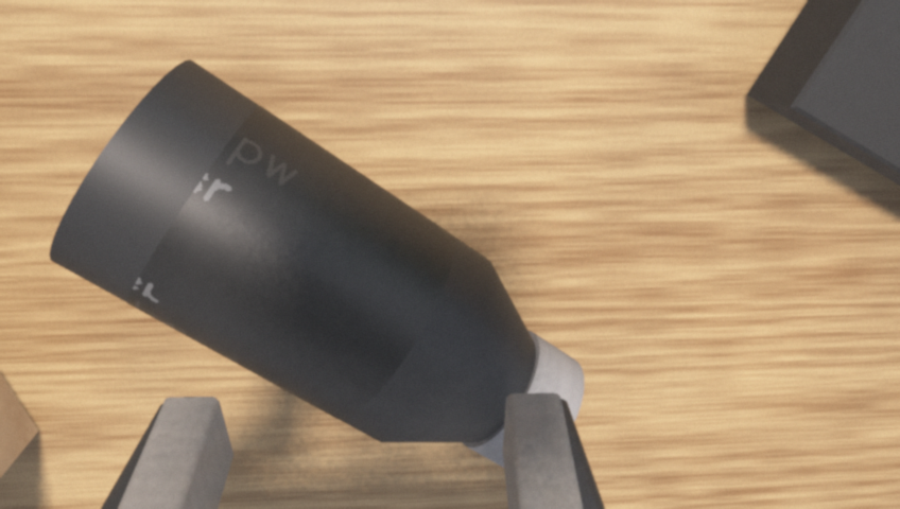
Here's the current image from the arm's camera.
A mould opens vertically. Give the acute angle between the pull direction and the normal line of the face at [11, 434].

90°

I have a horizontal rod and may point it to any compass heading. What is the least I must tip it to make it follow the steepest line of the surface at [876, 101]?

0°

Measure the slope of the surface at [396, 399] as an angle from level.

8°

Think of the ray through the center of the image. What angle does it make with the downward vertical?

21°

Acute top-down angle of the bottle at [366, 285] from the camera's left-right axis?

36°

